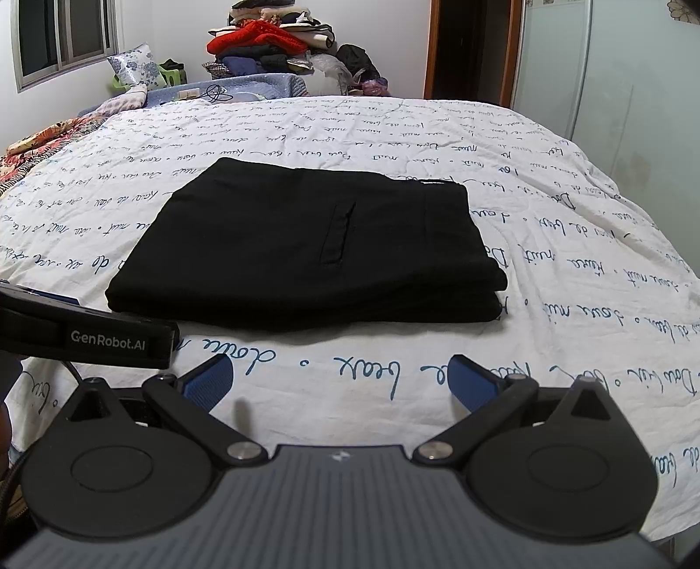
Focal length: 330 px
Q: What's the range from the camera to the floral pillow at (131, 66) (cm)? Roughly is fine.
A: 181 cm
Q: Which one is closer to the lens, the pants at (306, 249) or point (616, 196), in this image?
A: The pants at (306, 249)
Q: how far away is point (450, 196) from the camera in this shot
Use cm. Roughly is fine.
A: 28 cm
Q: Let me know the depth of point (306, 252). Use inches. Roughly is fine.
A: 9 in
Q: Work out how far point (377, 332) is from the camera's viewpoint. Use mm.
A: 197 mm
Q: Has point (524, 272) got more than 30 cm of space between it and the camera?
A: No
